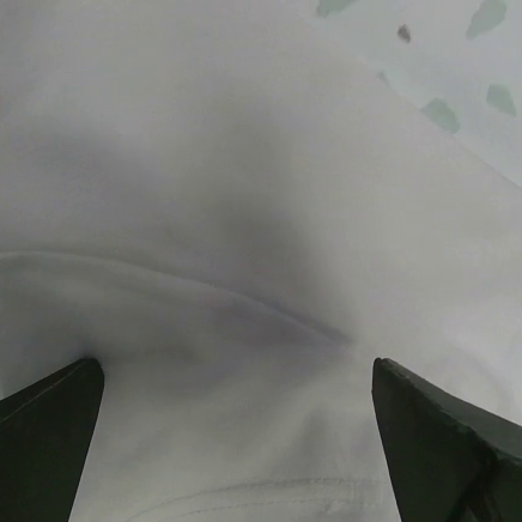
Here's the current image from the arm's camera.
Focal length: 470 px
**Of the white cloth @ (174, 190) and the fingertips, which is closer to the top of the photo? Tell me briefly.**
The white cloth @ (174, 190) is closer to the top edge than the fingertips.

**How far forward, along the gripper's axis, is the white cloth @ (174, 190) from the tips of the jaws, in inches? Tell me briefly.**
Approx. 1.3 inches.

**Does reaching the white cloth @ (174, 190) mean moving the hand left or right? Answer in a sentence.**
For the white cloth @ (174, 190), it's left.

